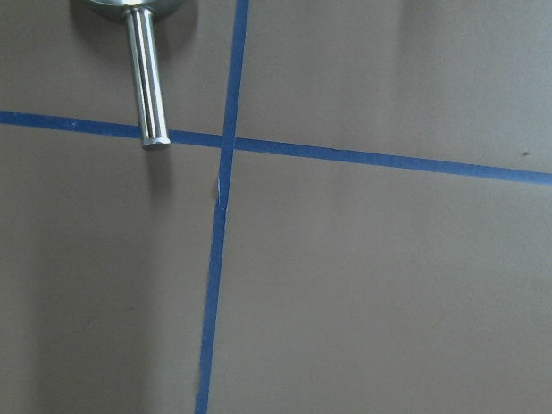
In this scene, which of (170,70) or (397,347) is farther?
(397,347)

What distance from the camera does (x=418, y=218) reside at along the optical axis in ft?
1.14

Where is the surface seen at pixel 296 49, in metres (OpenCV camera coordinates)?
(0.017, -0.128, 0.334)

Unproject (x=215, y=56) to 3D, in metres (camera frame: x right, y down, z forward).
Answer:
(-0.048, -0.119, 0.326)

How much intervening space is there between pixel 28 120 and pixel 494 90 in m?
0.38

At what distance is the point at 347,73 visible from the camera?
33.9cm

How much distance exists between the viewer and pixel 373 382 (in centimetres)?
34.6

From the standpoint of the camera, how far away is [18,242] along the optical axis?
1.019 ft

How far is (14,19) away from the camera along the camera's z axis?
0.31 meters

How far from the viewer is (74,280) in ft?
1.04

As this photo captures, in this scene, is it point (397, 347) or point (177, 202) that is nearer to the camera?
point (177, 202)

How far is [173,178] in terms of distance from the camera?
32.4cm

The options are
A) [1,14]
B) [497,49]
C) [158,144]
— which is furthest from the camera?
[497,49]

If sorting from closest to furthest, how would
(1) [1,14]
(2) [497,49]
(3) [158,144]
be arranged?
(3) [158,144] → (1) [1,14] → (2) [497,49]

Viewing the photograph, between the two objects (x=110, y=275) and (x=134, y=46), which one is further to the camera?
(x=110, y=275)

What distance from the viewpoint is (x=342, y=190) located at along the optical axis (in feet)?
1.12

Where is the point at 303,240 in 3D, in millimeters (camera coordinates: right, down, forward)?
(22, 27, 337)

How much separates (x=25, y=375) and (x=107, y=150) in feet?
0.60

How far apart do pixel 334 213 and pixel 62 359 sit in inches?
9.46

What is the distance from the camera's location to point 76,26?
12.33 inches

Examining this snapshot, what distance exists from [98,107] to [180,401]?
0.24m

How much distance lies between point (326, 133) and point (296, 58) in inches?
2.57

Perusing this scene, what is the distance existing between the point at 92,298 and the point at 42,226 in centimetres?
6.7
